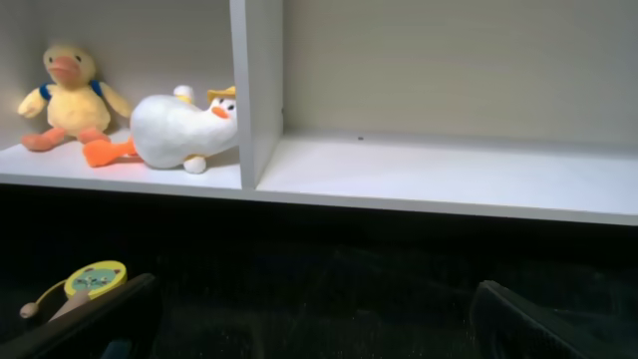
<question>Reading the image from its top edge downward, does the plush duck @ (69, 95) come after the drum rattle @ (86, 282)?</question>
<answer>No.</answer>
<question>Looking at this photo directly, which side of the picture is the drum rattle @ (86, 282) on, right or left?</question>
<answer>Left.</answer>
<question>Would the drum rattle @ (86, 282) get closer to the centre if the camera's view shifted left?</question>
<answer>Yes.</answer>
